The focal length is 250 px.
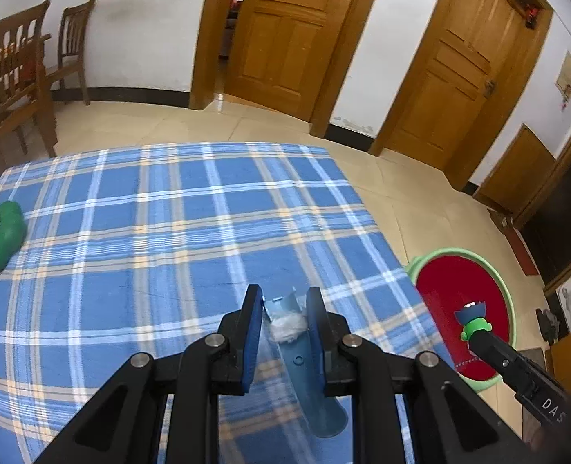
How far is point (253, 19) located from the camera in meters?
1.336

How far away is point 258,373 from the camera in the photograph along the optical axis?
0.538 ft

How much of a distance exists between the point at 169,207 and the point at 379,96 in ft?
5.268

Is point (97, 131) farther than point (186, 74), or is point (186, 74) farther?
point (186, 74)

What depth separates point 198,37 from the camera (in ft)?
3.820

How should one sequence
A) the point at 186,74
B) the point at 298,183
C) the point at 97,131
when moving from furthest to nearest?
the point at 186,74 > the point at 97,131 > the point at 298,183

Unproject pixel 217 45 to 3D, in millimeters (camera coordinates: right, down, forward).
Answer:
(-473, -1288, 1340)

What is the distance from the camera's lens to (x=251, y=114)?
1.675m

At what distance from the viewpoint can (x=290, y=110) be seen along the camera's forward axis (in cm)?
176.4

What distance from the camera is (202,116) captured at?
4.980 ft

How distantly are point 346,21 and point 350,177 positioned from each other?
1.034 metres

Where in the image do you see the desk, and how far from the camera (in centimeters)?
[135,220], 22.2 centimeters

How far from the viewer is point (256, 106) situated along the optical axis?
1.784m

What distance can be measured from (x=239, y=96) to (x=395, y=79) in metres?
1.211

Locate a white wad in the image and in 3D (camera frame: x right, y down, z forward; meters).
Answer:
(289, 324), at (0.002, 0.044, 0.113)

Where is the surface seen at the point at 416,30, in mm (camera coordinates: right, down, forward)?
(789, -1214, 991)

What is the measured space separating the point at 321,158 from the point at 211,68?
1.585 metres

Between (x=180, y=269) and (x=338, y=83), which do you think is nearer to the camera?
(x=180, y=269)

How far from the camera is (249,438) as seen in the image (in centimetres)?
12.9

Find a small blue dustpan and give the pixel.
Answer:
[311, 379]
